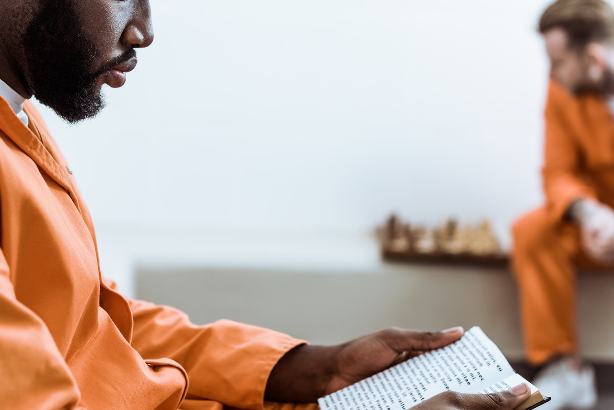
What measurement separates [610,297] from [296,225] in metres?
1.18

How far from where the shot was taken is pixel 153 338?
1.19m

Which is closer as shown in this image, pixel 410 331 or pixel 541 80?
pixel 410 331

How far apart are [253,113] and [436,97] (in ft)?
2.38

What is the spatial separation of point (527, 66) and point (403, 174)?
640mm

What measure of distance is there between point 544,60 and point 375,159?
0.76 m

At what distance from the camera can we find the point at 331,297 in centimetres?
271

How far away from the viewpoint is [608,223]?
249 centimetres

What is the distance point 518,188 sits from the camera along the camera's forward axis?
3169 millimetres

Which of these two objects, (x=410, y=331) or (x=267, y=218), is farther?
(x=267, y=218)

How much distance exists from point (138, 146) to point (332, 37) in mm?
869

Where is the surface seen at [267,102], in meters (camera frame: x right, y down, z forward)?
(-0.16, -0.40, 3.02)

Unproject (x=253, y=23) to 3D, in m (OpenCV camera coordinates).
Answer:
(-0.20, -0.70, 2.94)

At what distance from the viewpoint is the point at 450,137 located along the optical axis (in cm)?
311

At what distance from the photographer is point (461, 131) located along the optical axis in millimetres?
3102

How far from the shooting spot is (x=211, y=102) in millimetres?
2994

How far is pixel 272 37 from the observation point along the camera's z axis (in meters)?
2.96

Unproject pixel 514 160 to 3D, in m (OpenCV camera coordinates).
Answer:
(0.83, -0.18, 3.14)

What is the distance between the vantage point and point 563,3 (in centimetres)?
263

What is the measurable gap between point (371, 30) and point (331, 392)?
81.5 inches

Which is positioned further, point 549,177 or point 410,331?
point 549,177
